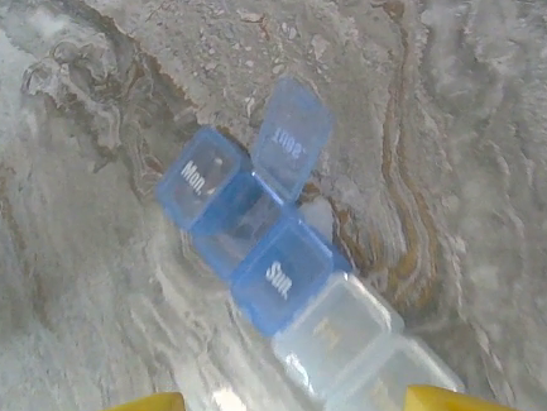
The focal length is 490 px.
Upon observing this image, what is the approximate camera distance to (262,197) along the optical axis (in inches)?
8.50

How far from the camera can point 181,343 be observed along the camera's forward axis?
0.735 ft

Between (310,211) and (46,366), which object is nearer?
(310,211)

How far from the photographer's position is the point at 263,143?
0.196 meters

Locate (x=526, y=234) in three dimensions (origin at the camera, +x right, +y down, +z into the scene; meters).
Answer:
(0.085, 0.010, 0.162)

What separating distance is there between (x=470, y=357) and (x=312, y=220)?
0.257ft

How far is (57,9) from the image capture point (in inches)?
12.27

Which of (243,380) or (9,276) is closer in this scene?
(243,380)

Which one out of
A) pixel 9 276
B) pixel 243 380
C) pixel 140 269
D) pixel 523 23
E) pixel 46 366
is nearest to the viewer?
pixel 523 23

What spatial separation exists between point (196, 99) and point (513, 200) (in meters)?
0.151

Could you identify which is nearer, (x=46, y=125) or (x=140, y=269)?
(x=140, y=269)

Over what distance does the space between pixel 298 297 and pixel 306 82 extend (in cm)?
9.4

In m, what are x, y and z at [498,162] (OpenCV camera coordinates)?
(0.079, -0.015, 0.171)

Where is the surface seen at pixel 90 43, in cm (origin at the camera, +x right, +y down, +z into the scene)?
(-10.6, -9.3, 29.1)

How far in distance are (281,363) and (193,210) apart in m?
0.072

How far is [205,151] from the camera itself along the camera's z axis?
0.677ft

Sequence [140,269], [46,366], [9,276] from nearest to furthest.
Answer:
[140,269] → [46,366] → [9,276]

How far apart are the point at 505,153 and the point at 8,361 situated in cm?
27.9

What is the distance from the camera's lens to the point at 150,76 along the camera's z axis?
0.262 m

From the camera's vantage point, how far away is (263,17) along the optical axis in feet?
0.762

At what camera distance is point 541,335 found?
0.155 m

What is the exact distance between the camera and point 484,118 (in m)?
0.176

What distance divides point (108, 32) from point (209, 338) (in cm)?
18.2
